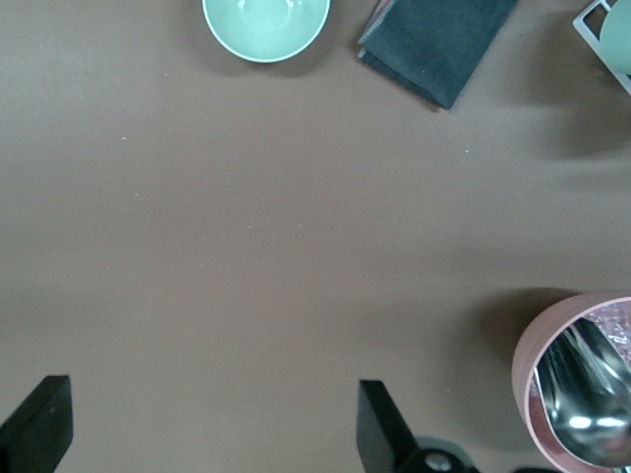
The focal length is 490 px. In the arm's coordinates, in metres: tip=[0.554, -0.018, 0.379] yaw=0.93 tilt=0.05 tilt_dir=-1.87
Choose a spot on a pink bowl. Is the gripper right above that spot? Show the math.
Pink bowl: pixel (551, 323)
Spot straight below the gripper: (253, 221)
Error right in the picture ≈ 0.293 m
Error up in the picture ≈ -0.091 m
Picture right, in the arm's axes = (cos(yaw), sin(yaw)) = (cos(0.93), sin(0.93)) = (0.598, 0.802)
Picture up, in the arm's axes = (-sin(yaw), cos(yaw)) = (-0.802, 0.598)
Move = error right × picture right + error up × picture up = 0.293 × (0.598, 0.802) + (-0.091) × (-0.802, 0.598) = (0.248, 0.181) m
Goal = tip + move = (0.554, -0.018) + (0.248, 0.181) = (0.802, 0.163) m
Distance to move = √(0.248² + 0.181²) = 0.307 m
Lined up (within 0.02 m)? 0.307 ≥ 0.02, so no
